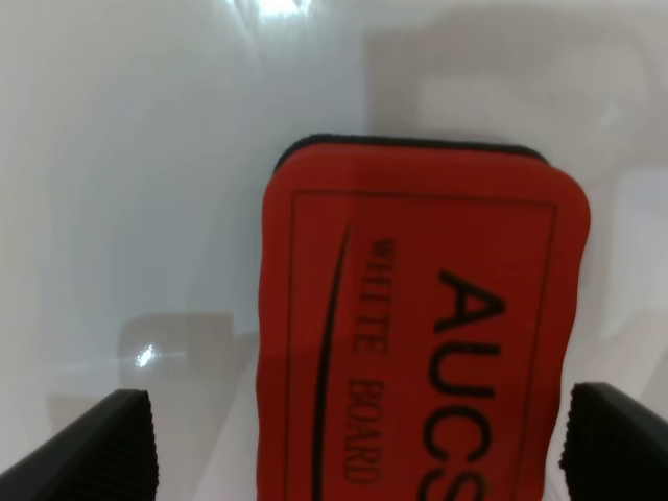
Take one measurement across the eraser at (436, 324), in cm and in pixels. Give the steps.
Real span: about 5.4 cm
Endpoints: (259, 315), (570, 331)
Apparent span = sqrt((570 - 259)^2 + (331 - 315)^2) = 311 px
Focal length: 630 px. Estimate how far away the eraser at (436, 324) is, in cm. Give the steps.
Distance from the camera = focal length * real span / apparent span = 630 * 5.4 / 311 = 10.9 cm
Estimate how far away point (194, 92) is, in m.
0.12
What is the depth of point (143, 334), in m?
0.13
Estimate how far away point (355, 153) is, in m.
0.10
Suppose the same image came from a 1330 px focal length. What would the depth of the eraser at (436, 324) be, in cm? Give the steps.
Distance from the camera = focal length * real span / apparent span = 1330 * 5.4 / 311 = 23.1 cm
